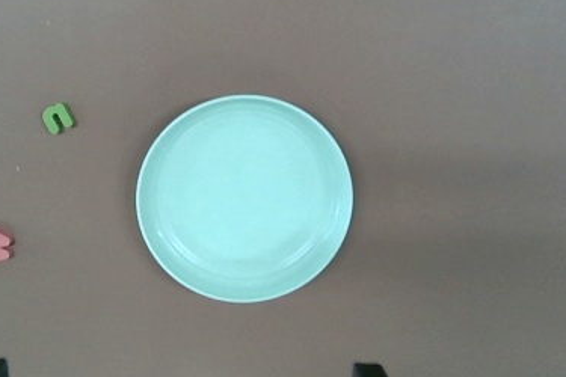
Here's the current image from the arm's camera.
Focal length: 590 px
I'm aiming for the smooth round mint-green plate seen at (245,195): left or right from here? I'd say right.
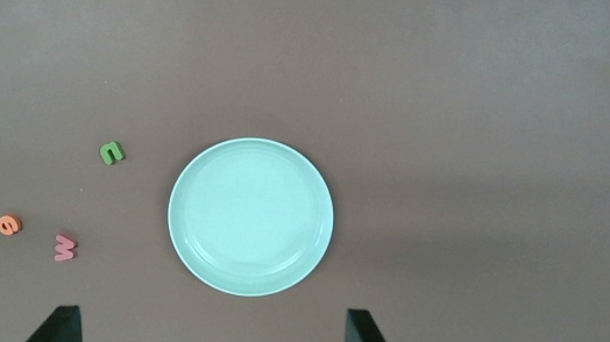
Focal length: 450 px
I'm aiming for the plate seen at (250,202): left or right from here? I'd say right.
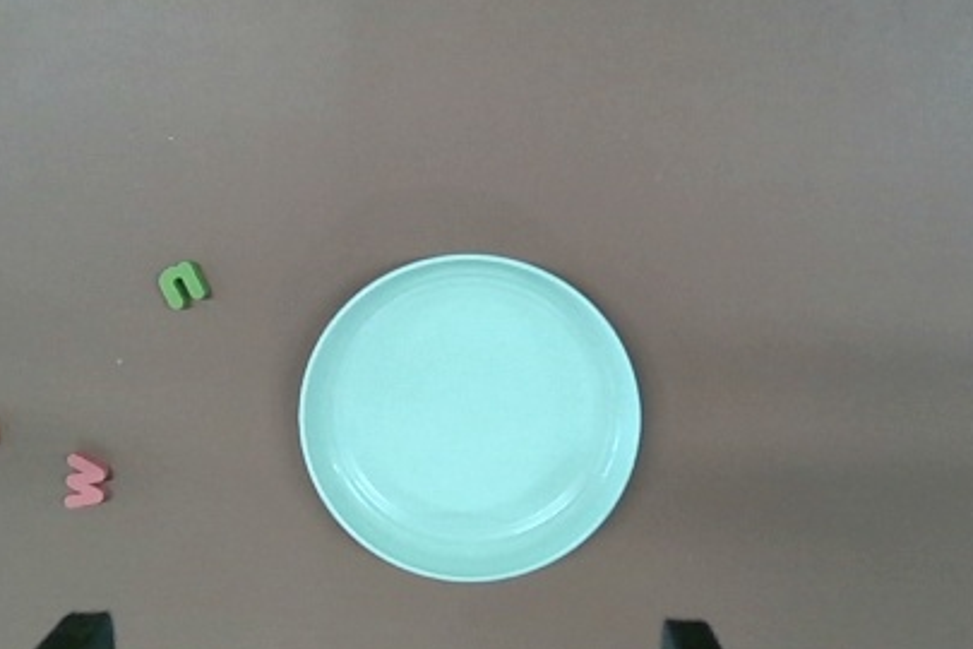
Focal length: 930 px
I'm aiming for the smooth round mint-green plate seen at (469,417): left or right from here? I'd say right.
